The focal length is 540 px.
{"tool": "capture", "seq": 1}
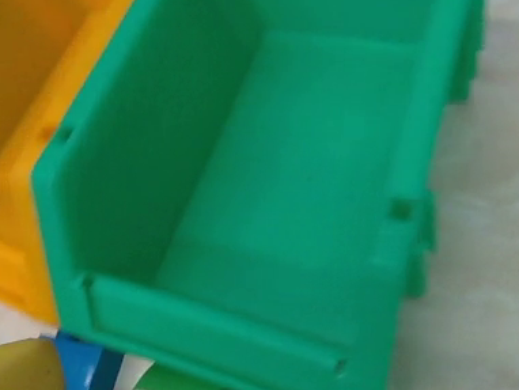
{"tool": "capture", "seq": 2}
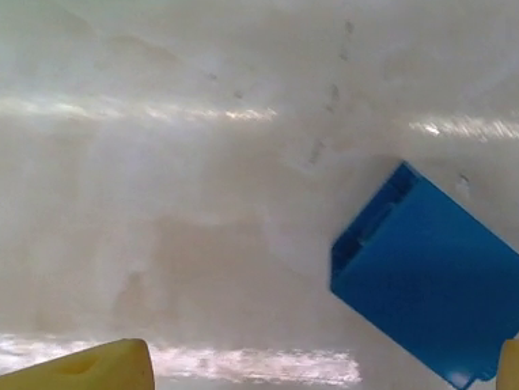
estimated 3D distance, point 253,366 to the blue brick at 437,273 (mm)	67
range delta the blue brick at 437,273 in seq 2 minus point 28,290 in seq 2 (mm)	-49
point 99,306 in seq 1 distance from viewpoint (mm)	197
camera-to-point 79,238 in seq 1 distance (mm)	190
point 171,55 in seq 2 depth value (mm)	141
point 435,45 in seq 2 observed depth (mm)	131
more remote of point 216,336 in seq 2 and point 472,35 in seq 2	point 216,336 in seq 2
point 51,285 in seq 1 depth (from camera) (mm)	204
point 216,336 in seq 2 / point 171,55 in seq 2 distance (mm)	78
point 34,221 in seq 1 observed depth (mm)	189
